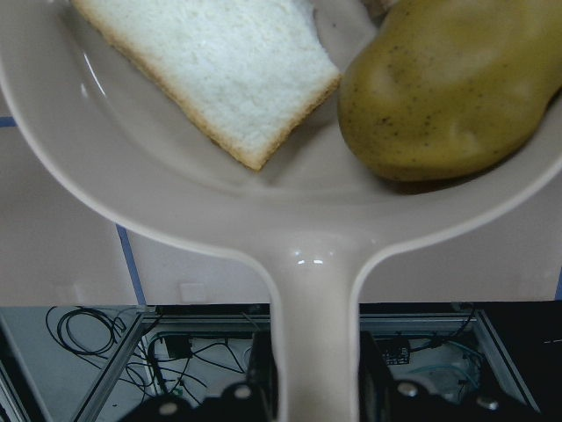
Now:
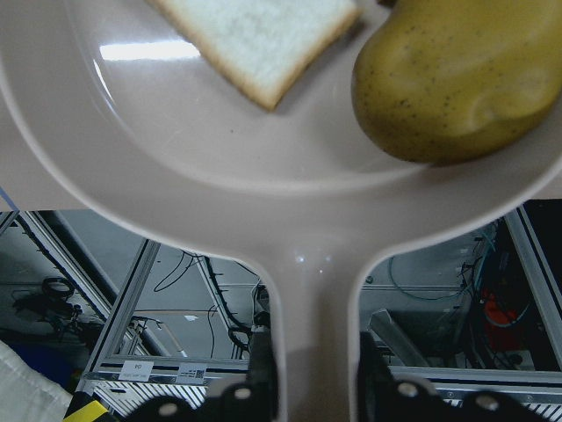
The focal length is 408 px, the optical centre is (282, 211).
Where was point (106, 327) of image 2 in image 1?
out of view
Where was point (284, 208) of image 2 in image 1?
[252, 205]
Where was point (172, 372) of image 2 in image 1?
out of view
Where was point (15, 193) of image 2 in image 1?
out of view
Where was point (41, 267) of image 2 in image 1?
out of view
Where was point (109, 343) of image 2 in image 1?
out of view
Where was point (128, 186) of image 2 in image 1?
[98, 158]
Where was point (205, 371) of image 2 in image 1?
out of view
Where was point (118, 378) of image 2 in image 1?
out of view
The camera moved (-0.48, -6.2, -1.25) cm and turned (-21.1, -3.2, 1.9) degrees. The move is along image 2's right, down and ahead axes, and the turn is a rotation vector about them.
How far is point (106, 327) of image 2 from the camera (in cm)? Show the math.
Same point in image 1: out of view, so can't triangulate
Depth ~ 102.0 cm
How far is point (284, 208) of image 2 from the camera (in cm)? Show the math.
Same point in image 1: (252, 205)
Lens distortion: small
With the camera's turn undone = (252, 205) rotated by (21.1, 3.2, -1.9) degrees = (271, 48)
Disparity in y = 48 - 208 = -160 px
Pixels from centre = 48 - 211 = -163 px
Depth = (focal length * move down - pixels from centre * move ahead) / disparity = (408 * (-6.2) - (-163) * (-1.25)) / (-160) = (-2529.6 - 203.75) / (-160) = -2733.35 / (-160) = 17.1 cm
